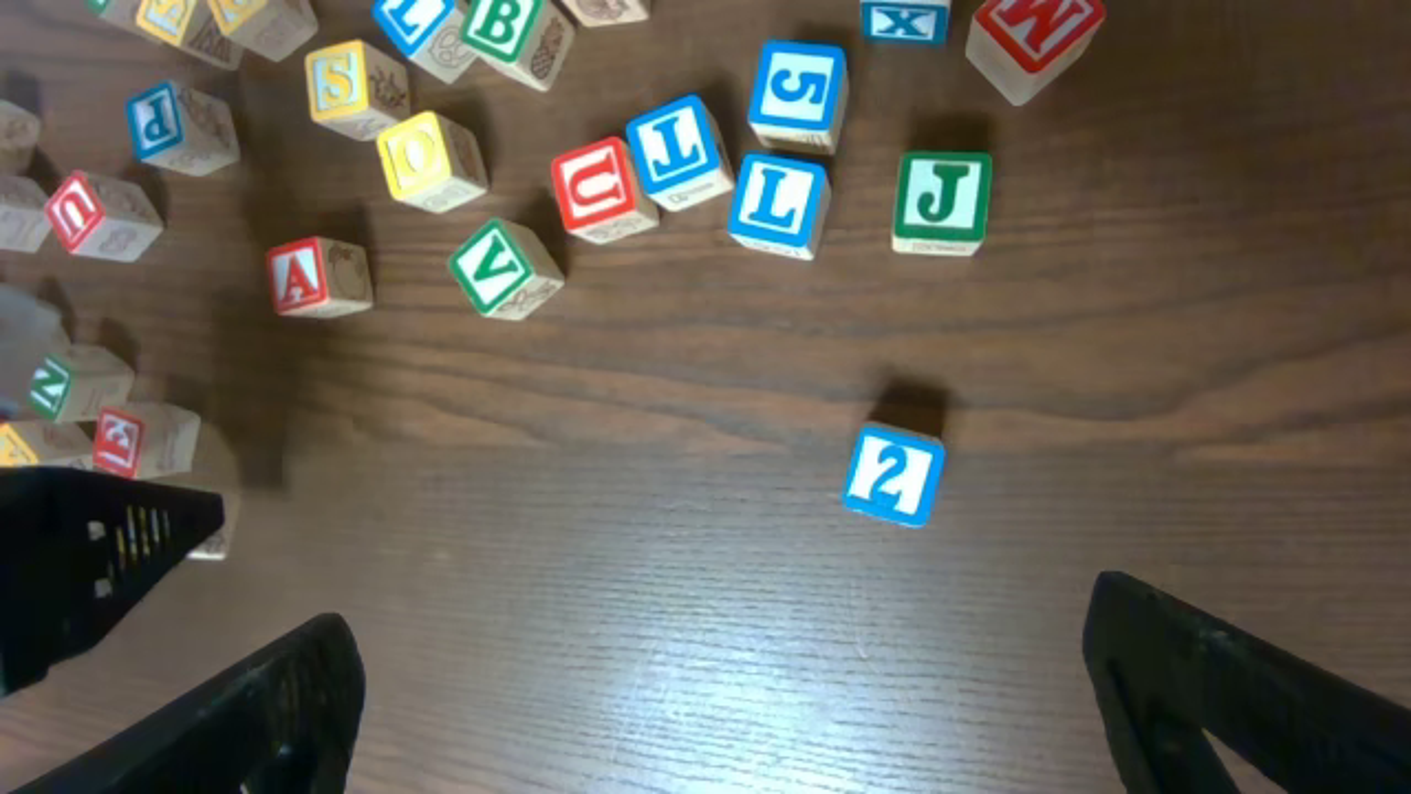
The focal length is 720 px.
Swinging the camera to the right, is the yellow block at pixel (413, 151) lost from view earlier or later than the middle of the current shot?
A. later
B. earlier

B

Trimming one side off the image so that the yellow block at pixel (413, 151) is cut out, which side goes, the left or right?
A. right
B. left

B

